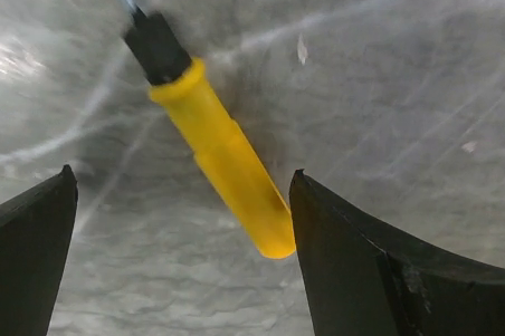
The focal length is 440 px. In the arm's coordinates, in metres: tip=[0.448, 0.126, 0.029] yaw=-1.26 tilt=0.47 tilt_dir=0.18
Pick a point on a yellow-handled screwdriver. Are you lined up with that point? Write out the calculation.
Yellow-handled screwdriver: pixel (226, 157)
Spot straight below the gripper: (179, 172)
Offset right in the image ≈ 0.015 m
Offset up in the image ≈ 0.013 m
Image right, in the arm's axes = (cos(yaw), sin(yaw)) = (cos(-1.26), sin(-1.26)) = (0.306, -0.952)
Image up, in the arm's axes = (-sin(yaw), cos(yaw)) = (0.952, 0.306)
Move = offset right × image right + offset up × image up = 0.015 × (0.306, -0.952) + 0.013 × (0.952, 0.306) = (0.017, -0.010) m
New position = tip + move = (0.448, 0.126) + (0.017, -0.010) = (0.465, 0.116) m
Distance to move = √(0.017² + (-0.010)²) = 0.01972 m
Lined up (within 0.02 m)? 0.01972 < 0.02, so yes
